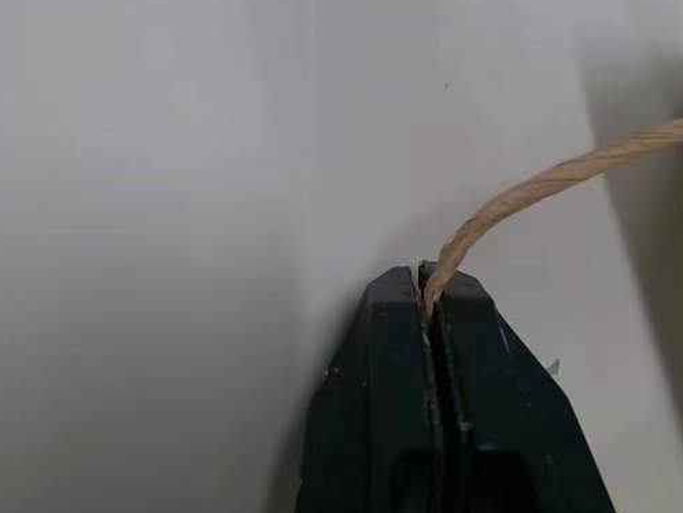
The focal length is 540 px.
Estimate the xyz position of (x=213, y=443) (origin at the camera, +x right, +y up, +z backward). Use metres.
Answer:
(-0.019, -0.027, -0.080)

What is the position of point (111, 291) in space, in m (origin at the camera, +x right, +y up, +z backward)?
(-0.033, -0.005, -0.079)

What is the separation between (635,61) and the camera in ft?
0.494

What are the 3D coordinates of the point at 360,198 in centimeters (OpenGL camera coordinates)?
(0.3, 1.1, -9.9)

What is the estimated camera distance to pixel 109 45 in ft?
0.279

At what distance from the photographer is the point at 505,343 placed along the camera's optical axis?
0.071 m

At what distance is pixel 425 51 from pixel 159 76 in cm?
5.7

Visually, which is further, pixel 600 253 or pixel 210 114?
pixel 600 253

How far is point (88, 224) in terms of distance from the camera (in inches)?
3.10

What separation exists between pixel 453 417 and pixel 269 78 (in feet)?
0.217

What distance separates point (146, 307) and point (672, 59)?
16.8 centimetres

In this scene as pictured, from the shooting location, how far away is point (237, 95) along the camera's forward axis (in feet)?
0.305

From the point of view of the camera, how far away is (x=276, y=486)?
0.271 feet

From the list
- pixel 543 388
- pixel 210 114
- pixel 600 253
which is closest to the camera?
pixel 543 388

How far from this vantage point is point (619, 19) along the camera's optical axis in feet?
0.499

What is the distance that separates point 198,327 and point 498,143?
7.5 cm

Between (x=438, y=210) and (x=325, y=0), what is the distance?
0.156ft

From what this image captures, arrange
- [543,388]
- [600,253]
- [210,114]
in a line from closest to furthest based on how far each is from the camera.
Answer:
[543,388] → [210,114] → [600,253]

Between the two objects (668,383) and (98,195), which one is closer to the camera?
(98,195)

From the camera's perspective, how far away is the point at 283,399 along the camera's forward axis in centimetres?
8.5

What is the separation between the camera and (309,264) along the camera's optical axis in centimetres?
9.2

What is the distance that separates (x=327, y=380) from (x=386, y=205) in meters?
0.043

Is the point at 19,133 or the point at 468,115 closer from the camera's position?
the point at 19,133
